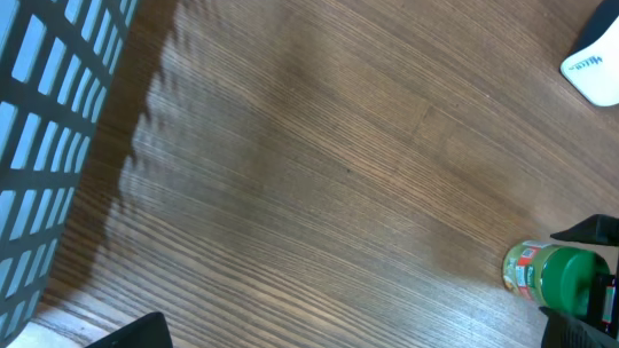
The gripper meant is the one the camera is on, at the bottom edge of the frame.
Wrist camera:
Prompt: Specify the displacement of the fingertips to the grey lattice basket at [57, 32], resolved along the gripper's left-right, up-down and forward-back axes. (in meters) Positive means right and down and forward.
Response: -0.135, -0.068, 0.112

